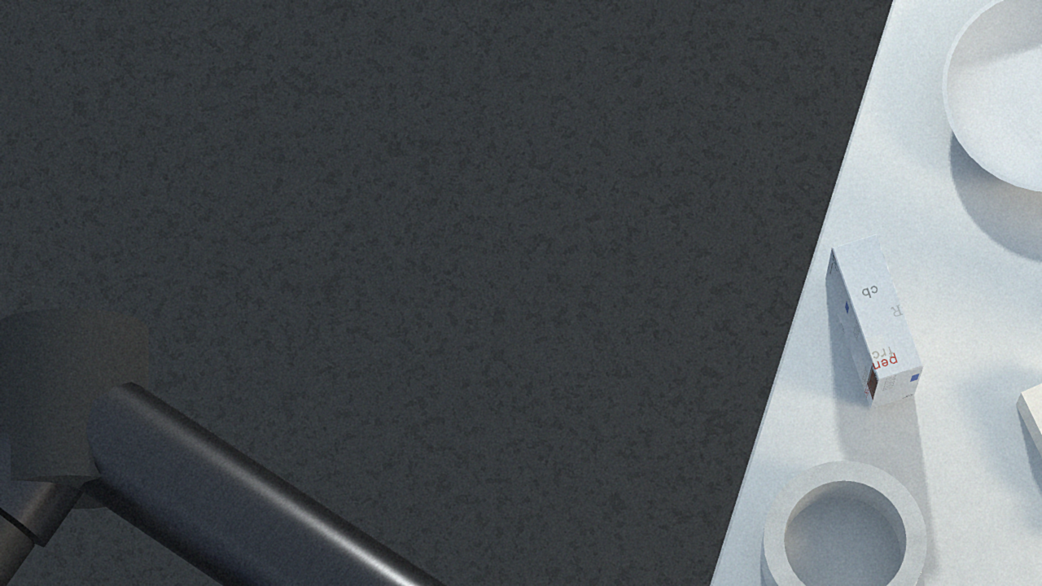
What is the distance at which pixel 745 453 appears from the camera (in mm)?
3441

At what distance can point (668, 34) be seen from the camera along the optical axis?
3547 millimetres

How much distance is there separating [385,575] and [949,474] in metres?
0.550

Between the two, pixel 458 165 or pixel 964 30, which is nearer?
pixel 964 30

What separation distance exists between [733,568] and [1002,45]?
390mm

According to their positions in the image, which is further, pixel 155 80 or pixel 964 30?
pixel 155 80

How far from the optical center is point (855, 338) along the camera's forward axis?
8.036 feet

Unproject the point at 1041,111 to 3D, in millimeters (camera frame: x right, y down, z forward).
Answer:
(339, -119, 2524)

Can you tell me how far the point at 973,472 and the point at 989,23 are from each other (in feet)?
0.971

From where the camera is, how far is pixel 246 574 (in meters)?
2.064

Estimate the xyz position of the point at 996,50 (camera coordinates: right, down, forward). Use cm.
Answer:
(31.0, -15.8, 253.0)

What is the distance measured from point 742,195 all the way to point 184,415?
144.2 cm

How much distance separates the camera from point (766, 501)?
2.462m

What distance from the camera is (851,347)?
247.6 centimetres

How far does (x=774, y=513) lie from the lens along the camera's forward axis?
2411 millimetres

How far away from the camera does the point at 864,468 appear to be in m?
2.418

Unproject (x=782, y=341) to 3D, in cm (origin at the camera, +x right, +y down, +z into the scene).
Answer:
(23.4, 4.3, 346.8)

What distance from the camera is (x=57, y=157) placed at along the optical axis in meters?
3.528

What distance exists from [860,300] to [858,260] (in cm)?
2.6

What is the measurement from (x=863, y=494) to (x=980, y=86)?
28.7cm

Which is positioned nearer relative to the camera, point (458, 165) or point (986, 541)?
point (986, 541)
